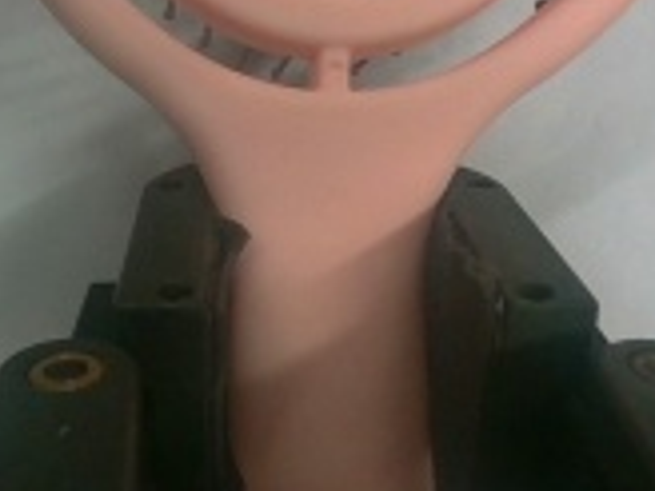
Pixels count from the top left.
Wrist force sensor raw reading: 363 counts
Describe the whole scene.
Two dark gripper jaws are on either side of the smooth handle of a pink object that looks like a hairbrush. The handle splits into a curved frame at the top, with thin dark bristles or teeth partly visible. The background is a plain pale grey or white surface with soft shadows.
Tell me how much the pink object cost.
Can't tell from the photo.
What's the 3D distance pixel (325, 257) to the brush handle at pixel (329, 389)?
Approx. 1.2cm.
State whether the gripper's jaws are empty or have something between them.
Something is between them.
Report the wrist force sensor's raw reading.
The wrist force sensor's raw reading is 363 counts.
